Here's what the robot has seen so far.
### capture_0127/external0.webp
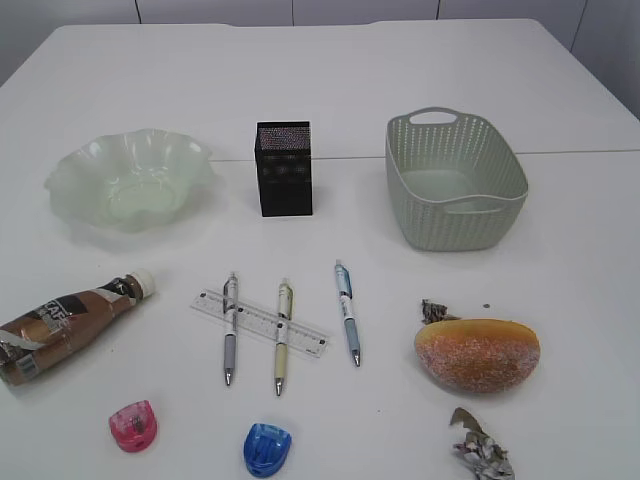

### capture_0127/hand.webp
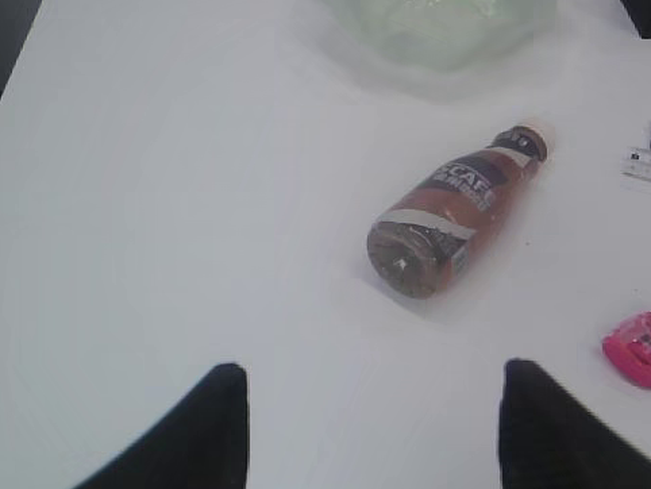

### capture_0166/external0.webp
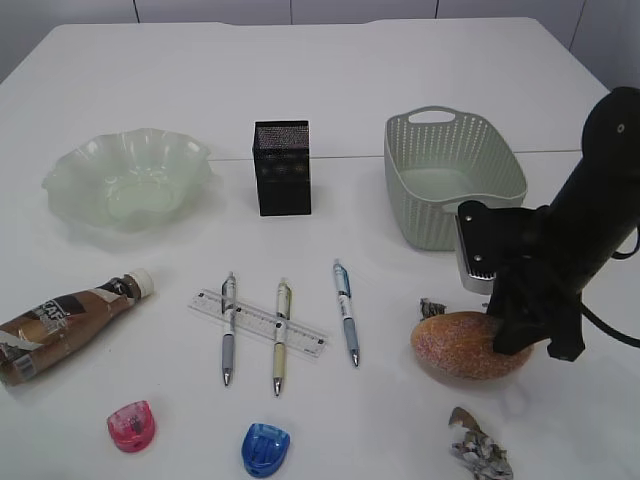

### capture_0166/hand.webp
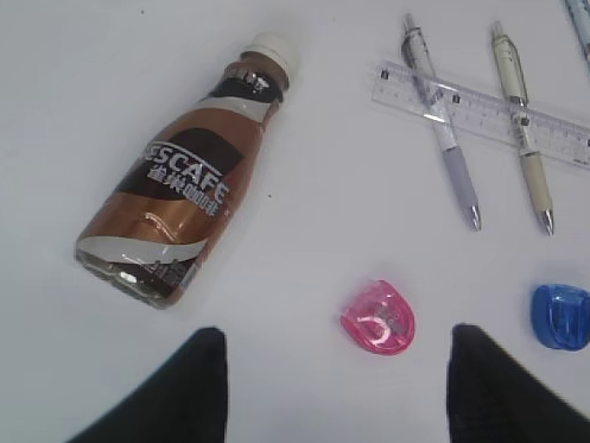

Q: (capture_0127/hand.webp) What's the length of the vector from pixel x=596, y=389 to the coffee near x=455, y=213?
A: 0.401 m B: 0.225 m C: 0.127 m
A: C: 0.127 m
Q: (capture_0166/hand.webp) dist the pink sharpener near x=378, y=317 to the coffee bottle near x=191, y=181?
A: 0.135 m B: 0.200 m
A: A: 0.135 m
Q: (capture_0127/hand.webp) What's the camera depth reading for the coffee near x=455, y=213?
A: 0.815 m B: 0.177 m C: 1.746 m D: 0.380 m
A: D: 0.380 m
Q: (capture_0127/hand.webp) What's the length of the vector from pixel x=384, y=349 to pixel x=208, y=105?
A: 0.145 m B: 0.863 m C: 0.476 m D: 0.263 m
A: D: 0.263 m
